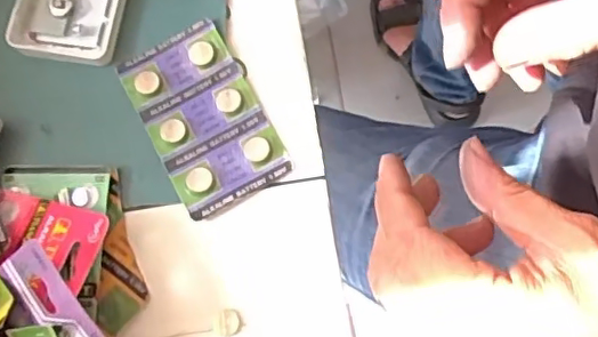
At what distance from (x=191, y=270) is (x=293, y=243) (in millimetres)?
45

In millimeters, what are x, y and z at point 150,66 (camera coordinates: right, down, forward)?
(-69, -47, 305)

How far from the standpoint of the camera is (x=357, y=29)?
41.82 inches

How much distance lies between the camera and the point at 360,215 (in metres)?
0.484

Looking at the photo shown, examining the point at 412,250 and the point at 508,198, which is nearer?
the point at 412,250

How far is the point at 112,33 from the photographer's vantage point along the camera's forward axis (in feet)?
1.024

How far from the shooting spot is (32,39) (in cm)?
30.9

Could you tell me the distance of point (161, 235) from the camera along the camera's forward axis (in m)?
0.292

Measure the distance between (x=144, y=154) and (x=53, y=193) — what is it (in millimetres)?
42

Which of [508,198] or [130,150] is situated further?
[130,150]

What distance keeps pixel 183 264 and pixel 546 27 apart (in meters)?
0.176

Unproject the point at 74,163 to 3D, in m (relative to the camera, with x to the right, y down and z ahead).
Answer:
(-0.100, -0.002, 0.300)

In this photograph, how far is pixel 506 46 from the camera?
0.243 m

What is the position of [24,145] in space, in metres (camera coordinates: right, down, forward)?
(-0.124, -0.011, 0.304)

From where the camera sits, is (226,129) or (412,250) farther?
(226,129)

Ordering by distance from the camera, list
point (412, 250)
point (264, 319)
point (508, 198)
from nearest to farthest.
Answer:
point (412, 250) < point (508, 198) < point (264, 319)

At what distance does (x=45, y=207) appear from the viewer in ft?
0.934

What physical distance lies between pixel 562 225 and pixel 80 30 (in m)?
0.227

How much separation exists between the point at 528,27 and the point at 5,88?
23.3 cm

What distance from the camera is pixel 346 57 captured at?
105.0 cm

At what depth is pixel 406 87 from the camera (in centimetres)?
104.0

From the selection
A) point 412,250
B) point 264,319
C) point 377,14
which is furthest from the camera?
point 377,14

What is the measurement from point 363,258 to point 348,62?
61.7 cm
